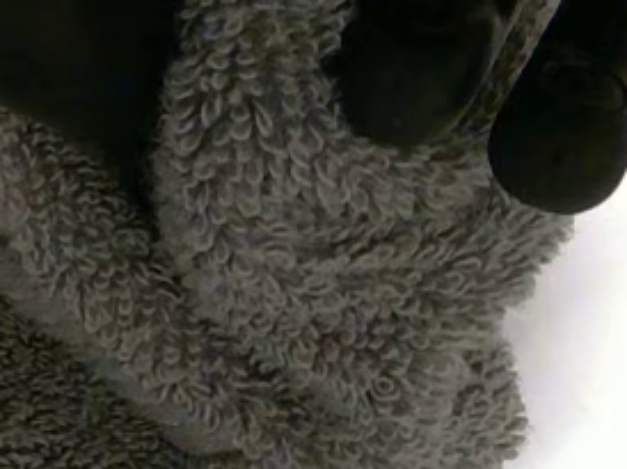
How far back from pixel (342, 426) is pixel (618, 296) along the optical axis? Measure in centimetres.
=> Pixel (618, 296) is 8.6 centimetres farther back.
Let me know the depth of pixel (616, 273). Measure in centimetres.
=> Maybe 21.6 centimetres.
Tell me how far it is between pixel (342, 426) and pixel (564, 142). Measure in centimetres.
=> Roughly 5.0 centimetres in a straight line.
